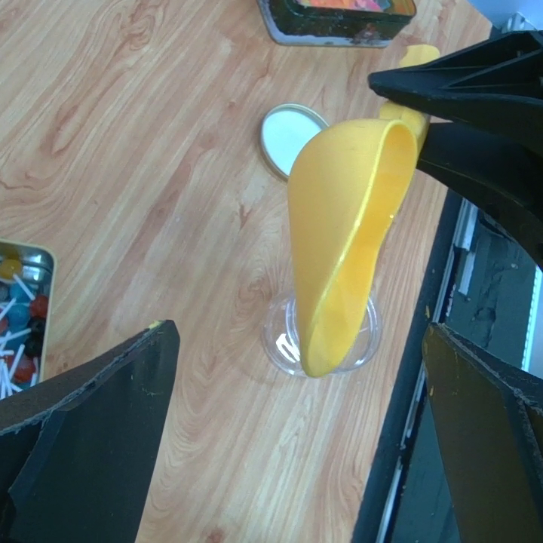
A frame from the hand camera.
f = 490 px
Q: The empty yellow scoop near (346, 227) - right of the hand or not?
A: yes
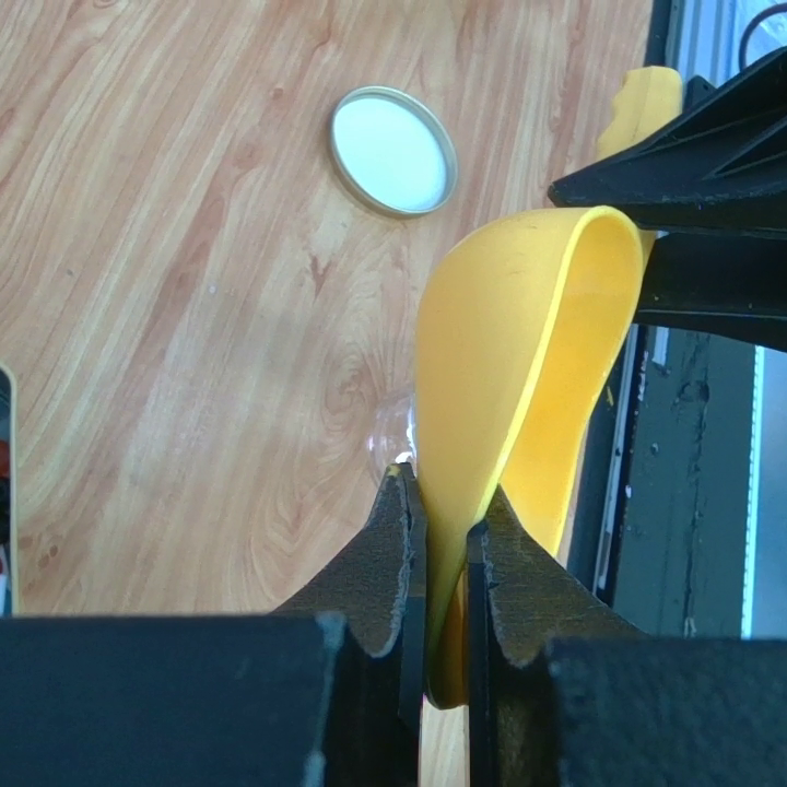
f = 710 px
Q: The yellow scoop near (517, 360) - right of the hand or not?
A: yes
